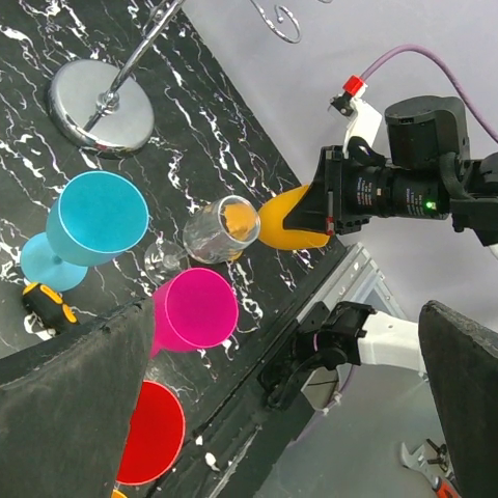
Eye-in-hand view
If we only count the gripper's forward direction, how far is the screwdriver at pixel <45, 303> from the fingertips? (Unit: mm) approximately 188 millimetres
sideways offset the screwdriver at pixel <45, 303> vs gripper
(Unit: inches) left: 10.5 inches
